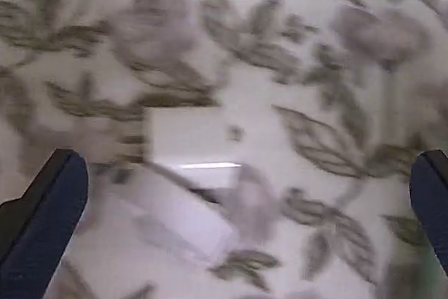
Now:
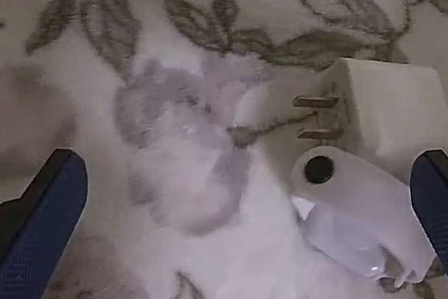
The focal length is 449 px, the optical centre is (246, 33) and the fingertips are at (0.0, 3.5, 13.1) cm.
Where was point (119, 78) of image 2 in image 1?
[23, 138]
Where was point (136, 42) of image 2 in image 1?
[32, 116]
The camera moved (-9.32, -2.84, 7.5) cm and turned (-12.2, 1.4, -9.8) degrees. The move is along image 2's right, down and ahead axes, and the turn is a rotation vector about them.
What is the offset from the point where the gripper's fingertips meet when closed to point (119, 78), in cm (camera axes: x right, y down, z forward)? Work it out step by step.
Match in image 1: (23, 138)
Lens distortion: too large to triangulate
Depth by eye ≈ 15.9 cm
Right of the camera = (x − centre x) × depth / focal length = (119 − 246) × 15.9 / 449 = -4.5 cm
Down from the camera = (y − centre y) × depth / focal length = (78 − 33) × 15.9 / 449 = 1.6 cm
Offset = (right, down, depth) − fingertips = (-4.5, 1.6, 15.9) − (0.0, 3.5, 13.1) = (-4.5, -1.9, 2.8) cm
If I closed now, would that point be between the fingertips? no
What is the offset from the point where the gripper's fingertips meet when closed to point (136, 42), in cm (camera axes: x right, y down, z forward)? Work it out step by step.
Match in image 1: (32, 116)
Lens distortion: too large to triangulate
Depth by eye ≈ 16.5 cm
Right of the camera = (x − centre x) × depth / focal length = (136 − 246) × 16.5 / 449 = -4.0 cm
Down from the camera = (y − centre y) × depth / focal length = (42 − 33) × 16.5 / 449 = 0.3 cm
Offset = (right, down, depth) − fingertips = (-4.0, 0.3, 16.5) − (0.0, 3.5, 13.1) = (-4.0, -3.2, 3.4) cm
If I closed now, would that point be between the fingertips? no
